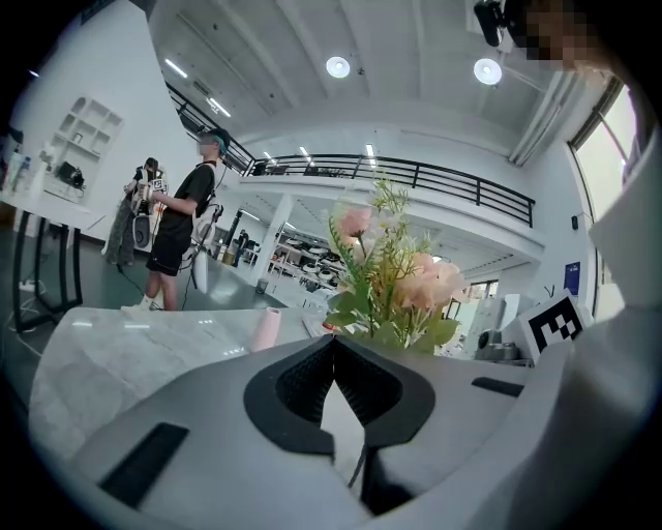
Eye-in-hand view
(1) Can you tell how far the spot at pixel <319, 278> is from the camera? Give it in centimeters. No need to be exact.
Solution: 296 cm
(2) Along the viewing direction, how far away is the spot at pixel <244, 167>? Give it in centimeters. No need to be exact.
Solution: 441 cm
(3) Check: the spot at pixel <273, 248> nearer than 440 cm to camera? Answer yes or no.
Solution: Yes
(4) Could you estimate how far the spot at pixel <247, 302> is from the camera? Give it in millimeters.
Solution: 2417 mm
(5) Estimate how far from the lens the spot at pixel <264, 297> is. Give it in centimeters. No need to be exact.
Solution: 304 cm
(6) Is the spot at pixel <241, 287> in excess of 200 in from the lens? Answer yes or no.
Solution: No
